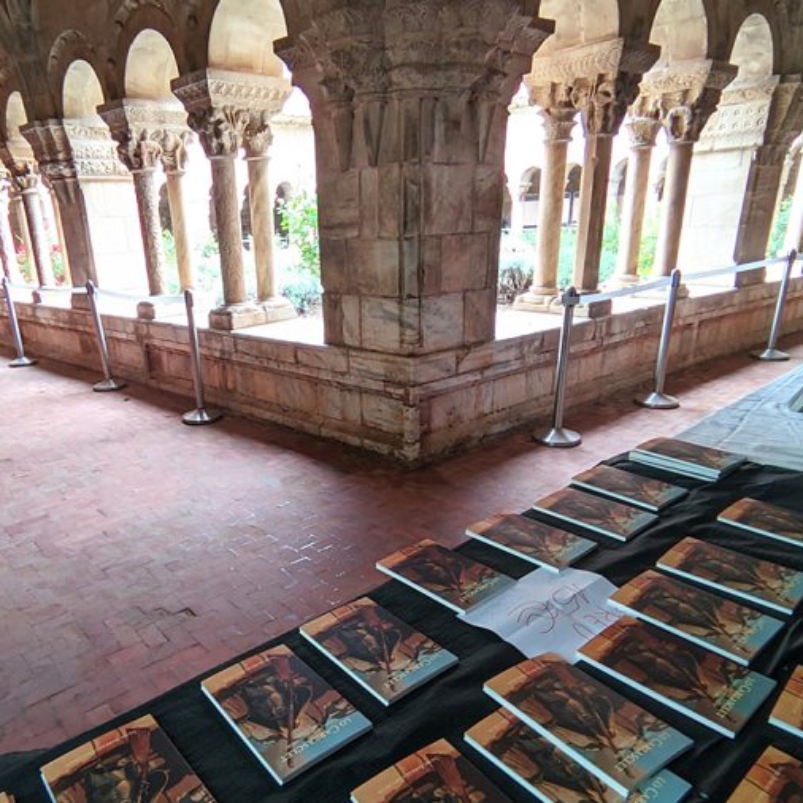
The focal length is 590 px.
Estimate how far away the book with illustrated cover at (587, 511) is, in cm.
165.6
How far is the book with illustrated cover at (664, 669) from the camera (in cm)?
107.1
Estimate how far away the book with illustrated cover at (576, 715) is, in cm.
98.3
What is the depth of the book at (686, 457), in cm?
195.7
